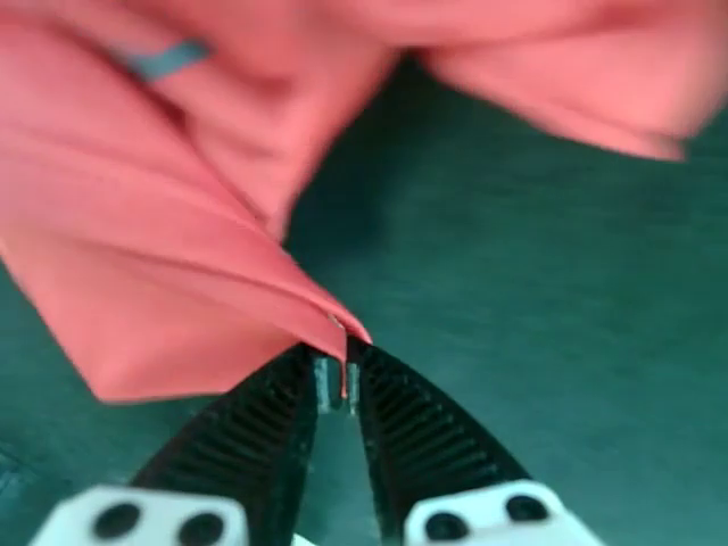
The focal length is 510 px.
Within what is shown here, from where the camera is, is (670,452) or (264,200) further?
(670,452)

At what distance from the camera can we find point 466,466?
88 mm

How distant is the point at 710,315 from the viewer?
159mm

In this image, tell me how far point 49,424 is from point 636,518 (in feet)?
0.778

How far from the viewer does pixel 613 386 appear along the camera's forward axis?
0.176 m

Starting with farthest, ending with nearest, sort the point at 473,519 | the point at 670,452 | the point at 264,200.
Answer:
the point at 670,452, the point at 264,200, the point at 473,519

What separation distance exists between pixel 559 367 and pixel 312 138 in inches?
4.41

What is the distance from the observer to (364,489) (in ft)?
0.692

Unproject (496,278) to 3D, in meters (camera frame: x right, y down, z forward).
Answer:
(0.036, 0.001, 0.157)

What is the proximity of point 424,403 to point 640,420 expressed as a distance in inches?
4.63

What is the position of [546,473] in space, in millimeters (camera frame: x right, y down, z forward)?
(65, 79, 202)

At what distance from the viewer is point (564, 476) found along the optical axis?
0.662 feet

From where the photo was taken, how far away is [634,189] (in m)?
0.140

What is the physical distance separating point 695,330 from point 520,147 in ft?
0.277

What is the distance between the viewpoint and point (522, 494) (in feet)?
0.257

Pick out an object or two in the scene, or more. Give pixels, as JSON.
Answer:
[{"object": "red shirt", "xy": [171, 239]}]

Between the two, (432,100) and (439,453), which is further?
(432,100)

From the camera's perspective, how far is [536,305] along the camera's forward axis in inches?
6.35
